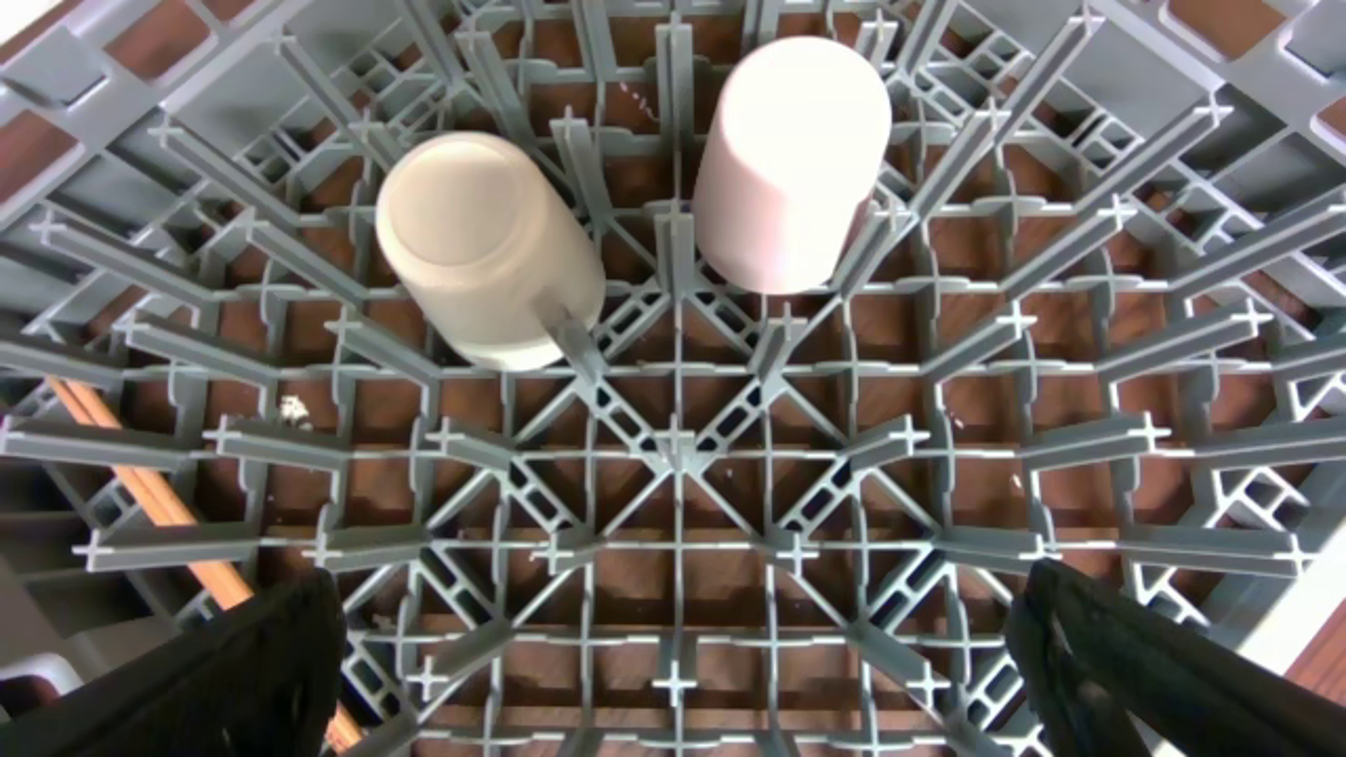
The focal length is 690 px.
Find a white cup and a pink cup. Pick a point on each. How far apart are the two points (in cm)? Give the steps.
White cup: at (484, 240), depth ~ 21.8 cm
Pink cup: at (796, 144), depth ~ 22.5 cm
Difference across the image ~ 10.6 cm
Depth difference = 22.5 - 21.8 = 0.7 cm
Distance = sqrt(difference across the image**2 + depth difference**2) = sqrt(10.6**2 + 0.7**2) = 10.6 cm
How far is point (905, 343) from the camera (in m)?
0.312
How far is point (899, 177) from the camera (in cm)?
31.6
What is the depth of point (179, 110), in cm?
29.6
